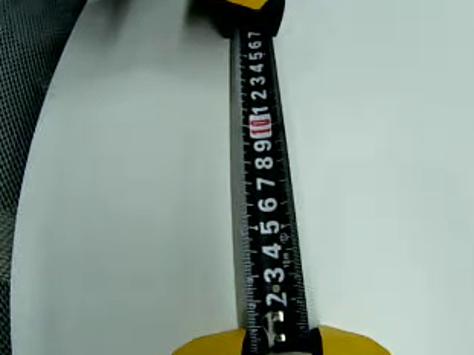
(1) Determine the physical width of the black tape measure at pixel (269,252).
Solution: about 0.024 m
